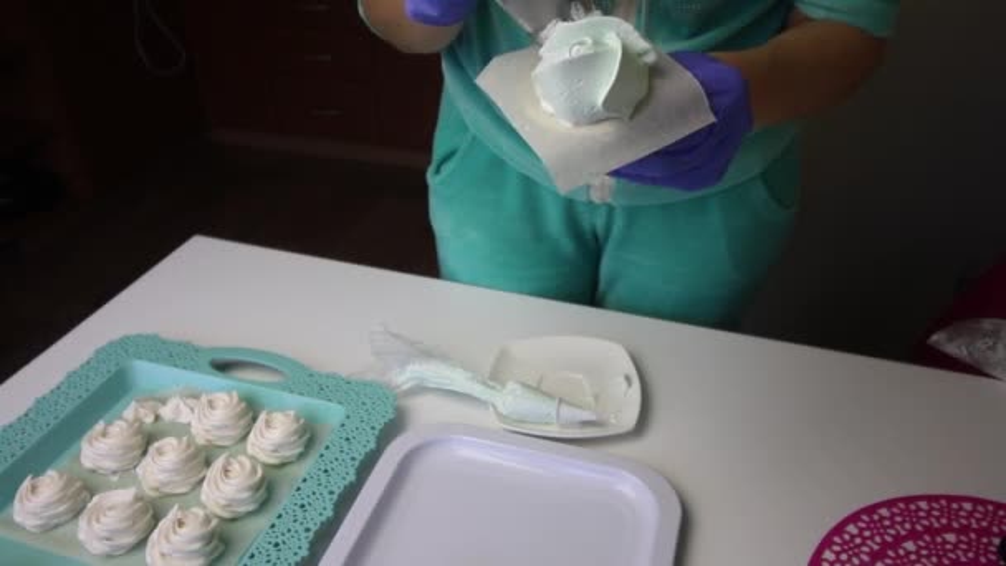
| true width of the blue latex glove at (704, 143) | 0.106 m |
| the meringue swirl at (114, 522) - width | 0.072 m |
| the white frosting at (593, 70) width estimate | 0.106 m |
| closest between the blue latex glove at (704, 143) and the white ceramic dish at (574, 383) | the blue latex glove |
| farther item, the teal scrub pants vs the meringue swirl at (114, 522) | the teal scrub pants |
